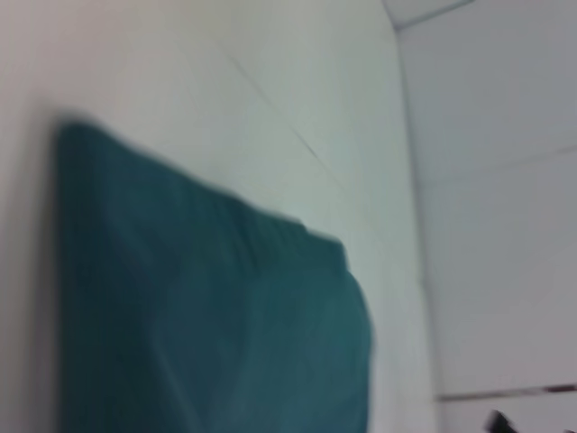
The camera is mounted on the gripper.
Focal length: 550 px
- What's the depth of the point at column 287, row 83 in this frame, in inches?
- It's about 20.7 in away.
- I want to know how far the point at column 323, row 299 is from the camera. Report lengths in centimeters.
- About 47.7 cm.
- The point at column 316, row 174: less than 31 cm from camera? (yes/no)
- No
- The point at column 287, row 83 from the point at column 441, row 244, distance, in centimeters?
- Straight line: 53.6 cm.
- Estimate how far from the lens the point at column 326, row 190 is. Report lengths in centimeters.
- Looks like 55.0 cm.
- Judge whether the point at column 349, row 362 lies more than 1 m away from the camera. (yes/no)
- No
